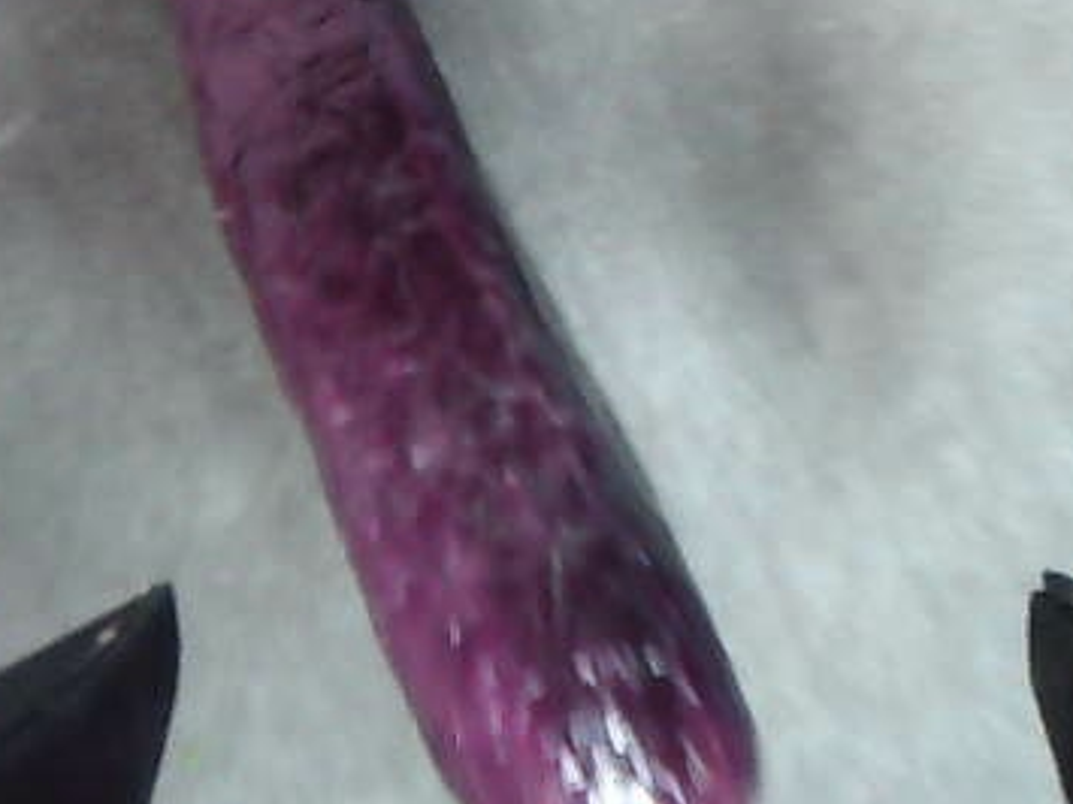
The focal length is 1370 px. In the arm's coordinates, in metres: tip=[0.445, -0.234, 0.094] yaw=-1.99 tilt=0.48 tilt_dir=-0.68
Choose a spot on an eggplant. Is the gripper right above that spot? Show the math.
Eggplant: pixel (542, 627)
Going straight down, the gripper lands at: (568, 597)
Gap right in the image ~ -0.004 m
Gap up in the image ~ -0.004 m
Image right, in the arm's axes = (cos(yaw), sin(yaw)) = (cos(-1.99), sin(-1.99)) = (-0.407, -0.913)
Image up, in the arm's axes = (-sin(yaw), cos(yaw)) = (0.913, -0.407)
Move = gap right * image right + gap up * image up = -0.004 * (-0.407, -0.913) + (-0.004) * (0.913, -0.407) = (-0.002, 0.005) m
New position = tip + move = (0.445, -0.234) + (-0.002, 0.005) = (0.443, -0.229) m
Distance to move = sqrt((-0.002)**2 + 0.005**2) = 0.005 m
Lined up (within 0.02 m)? 0.005 < 0.02, so yes
